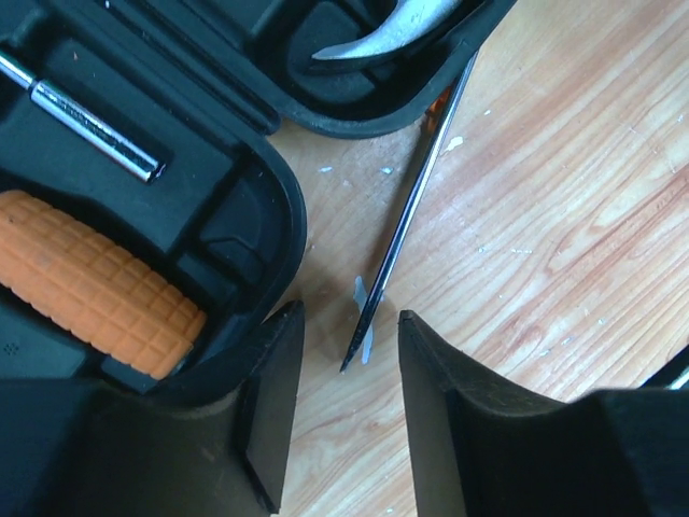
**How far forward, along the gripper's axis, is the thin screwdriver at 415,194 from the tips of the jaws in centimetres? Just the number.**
3.1

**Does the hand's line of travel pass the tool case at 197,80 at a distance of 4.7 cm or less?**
no

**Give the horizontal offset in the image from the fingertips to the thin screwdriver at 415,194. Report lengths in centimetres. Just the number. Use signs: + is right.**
+2.2

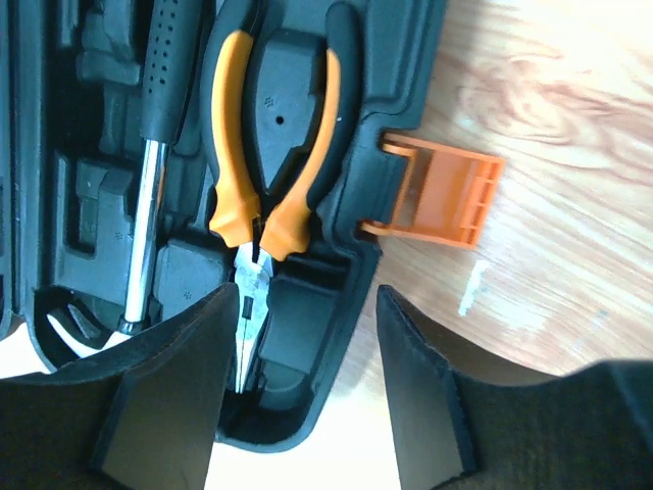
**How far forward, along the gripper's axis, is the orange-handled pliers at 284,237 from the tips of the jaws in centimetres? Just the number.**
1.7

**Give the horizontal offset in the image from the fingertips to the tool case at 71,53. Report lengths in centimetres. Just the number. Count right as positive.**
-9.3

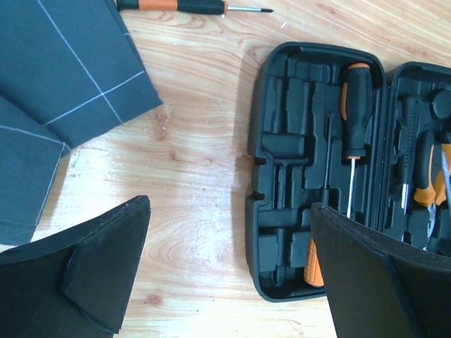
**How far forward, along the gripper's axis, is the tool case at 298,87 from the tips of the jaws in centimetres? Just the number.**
15.2

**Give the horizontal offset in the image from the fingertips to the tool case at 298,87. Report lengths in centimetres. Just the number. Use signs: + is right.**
+6.3

